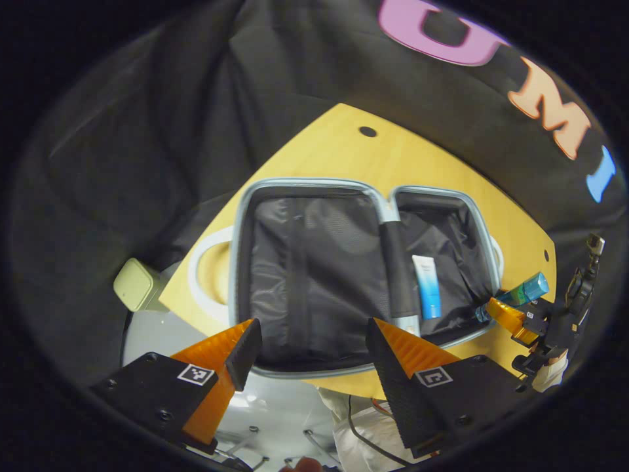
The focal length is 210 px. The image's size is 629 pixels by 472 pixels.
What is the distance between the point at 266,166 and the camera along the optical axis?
0.420 meters

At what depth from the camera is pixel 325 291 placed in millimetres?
271

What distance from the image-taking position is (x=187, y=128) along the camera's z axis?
53.0cm

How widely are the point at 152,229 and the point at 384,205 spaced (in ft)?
2.915

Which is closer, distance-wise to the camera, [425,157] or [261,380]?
[425,157]

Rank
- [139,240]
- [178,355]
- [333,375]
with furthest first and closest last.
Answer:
[139,240], [333,375], [178,355]

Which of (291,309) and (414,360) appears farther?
(291,309)

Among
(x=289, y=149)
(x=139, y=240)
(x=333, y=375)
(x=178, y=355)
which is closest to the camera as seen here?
(x=178, y=355)

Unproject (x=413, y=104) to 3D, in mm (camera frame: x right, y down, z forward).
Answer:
(287, -438, 448)

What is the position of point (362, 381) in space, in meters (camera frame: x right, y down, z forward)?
(0.075, 0.259, 0.249)

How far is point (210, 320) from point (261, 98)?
0.838 metres

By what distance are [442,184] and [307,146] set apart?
1.215ft

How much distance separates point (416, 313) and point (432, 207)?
248 millimetres

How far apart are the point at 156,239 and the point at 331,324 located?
910 millimetres

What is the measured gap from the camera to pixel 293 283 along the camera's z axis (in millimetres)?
273

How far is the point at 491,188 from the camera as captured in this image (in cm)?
51.4

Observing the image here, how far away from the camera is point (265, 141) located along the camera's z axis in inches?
34.26

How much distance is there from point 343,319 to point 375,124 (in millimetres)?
615

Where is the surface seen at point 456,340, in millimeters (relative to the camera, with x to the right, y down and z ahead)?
(215, 180, 227)

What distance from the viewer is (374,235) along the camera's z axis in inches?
12.30

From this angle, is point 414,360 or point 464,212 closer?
point 414,360

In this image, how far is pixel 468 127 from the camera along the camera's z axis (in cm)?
40.5

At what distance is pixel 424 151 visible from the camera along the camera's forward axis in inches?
20.58
